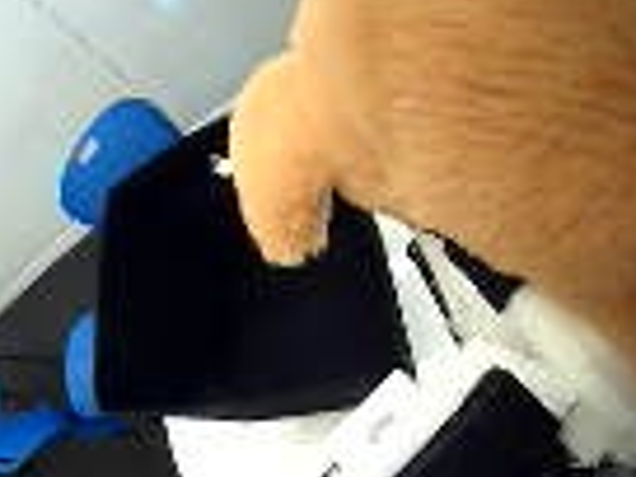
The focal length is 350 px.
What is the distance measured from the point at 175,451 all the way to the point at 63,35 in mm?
1739

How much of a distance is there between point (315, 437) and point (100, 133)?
1059mm

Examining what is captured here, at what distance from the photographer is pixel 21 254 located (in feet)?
6.419

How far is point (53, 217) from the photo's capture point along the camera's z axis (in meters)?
1.907

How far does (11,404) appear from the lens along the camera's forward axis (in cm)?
163.7

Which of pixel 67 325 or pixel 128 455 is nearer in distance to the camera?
pixel 128 455

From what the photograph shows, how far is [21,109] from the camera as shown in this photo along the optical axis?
134.3cm

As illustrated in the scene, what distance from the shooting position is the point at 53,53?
4.144ft

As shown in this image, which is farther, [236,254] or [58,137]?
[58,137]

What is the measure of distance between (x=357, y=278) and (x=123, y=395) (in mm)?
364

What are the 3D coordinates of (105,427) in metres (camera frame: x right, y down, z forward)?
(-0.588, 0.532, 0.773)

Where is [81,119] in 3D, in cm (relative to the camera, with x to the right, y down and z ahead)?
(-116.7, -70.2, 157.6)

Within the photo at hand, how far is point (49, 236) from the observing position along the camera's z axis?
1.989m

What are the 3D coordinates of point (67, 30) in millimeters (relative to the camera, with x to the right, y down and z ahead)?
(-989, -1011, 1226)

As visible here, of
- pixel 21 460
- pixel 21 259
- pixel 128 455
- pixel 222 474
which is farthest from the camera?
pixel 21 259

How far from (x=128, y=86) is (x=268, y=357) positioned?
1.679 meters

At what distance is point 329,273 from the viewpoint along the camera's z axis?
21.73 inches

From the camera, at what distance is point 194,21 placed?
1.506m

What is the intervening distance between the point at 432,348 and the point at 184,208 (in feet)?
1.261

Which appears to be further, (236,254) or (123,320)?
(236,254)

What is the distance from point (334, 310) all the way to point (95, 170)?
0.873m

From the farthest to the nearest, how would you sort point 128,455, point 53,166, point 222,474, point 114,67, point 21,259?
point 21,259
point 53,166
point 114,67
point 128,455
point 222,474

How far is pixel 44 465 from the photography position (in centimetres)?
139.5
